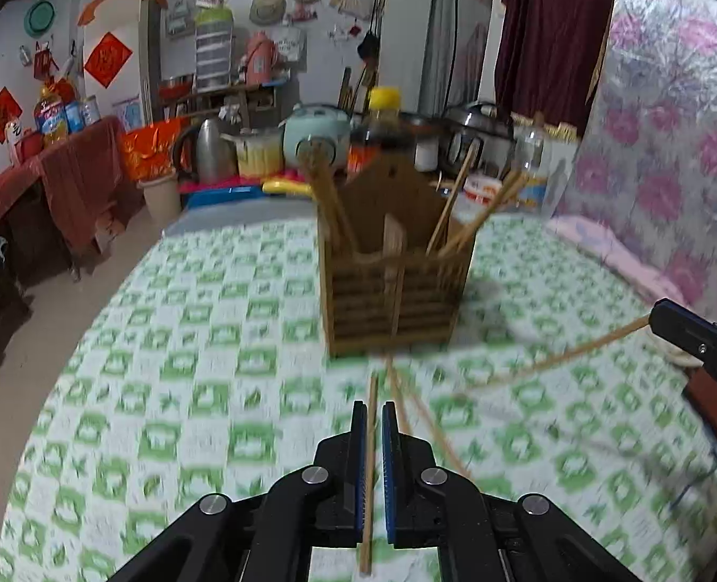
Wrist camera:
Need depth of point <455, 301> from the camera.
0.332 m
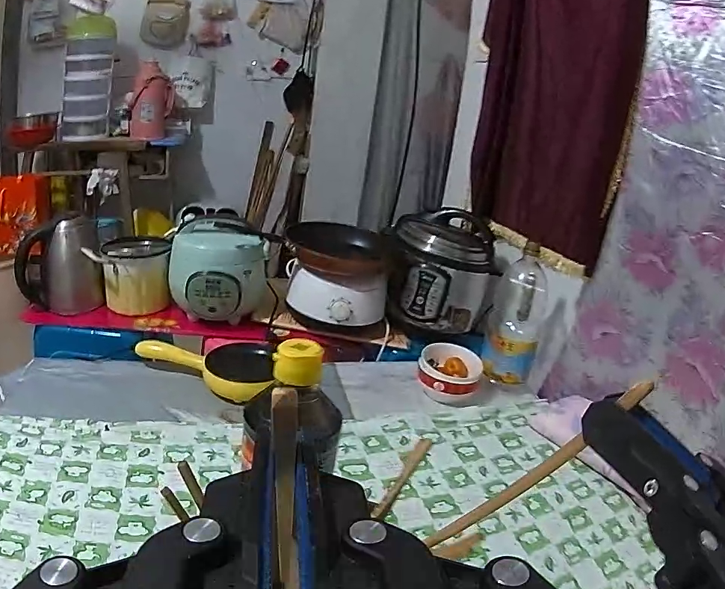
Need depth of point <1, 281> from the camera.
1.443 m
